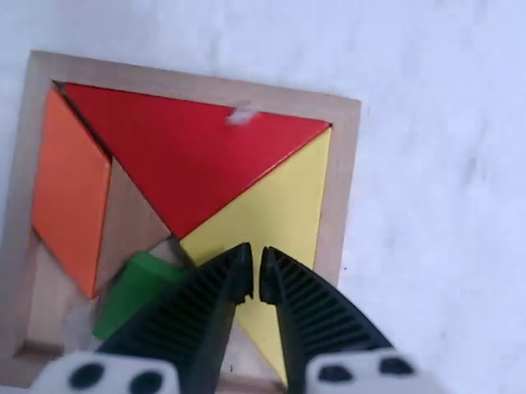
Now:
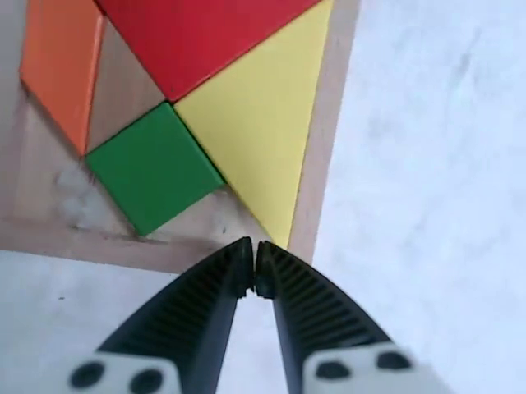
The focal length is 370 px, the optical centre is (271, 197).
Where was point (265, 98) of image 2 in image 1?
[274, 225]
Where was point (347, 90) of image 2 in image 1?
[355, 205]
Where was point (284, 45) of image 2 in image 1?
[289, 173]
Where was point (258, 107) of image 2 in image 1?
[267, 234]
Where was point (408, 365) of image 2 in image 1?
on the gripper
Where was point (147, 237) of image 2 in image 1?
hidden
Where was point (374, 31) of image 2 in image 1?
[377, 147]
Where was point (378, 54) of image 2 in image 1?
[383, 168]
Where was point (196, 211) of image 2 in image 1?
hidden
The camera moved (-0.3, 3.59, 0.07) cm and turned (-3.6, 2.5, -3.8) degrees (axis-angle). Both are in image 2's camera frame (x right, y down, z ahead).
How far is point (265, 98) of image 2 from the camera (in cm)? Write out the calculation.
In image 1: (274, 225)
Lens distortion: small
Corrected for the turn = (274, 225) rotated by (3.6, -2.5, 3.8) degrees = (257, 201)
Shift in y = 201 - 98 = 103 px
Pixels from centre = 201 - 197 = 4 px
Depth = (focal length * move down - pixels from centre * move ahead) / shift = (370 * 3.59 - 4 * 0.07) / 103 = (1328.3 - 0.28) / 103 = 1328.02 / 103 = 12.9 cm
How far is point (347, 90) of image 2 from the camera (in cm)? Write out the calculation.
In image 1: (355, 205)
Lens distortion: small
Corrected for the turn = (355, 205) rotated by (3.6, -2.5, 3.8) degrees = (338, 187)
Shift in y = 187 - 90 = 97 px
Pixels from centre = 187 - 197 = -10 px
Depth = (focal length * move down - pixels from centre * move ahead) / shift = (370 * 3.59 - (-10) * 0.07) / 97 = (1328.3 - (-0.7)) / 97 = 1329 / 97 = 13.7 cm
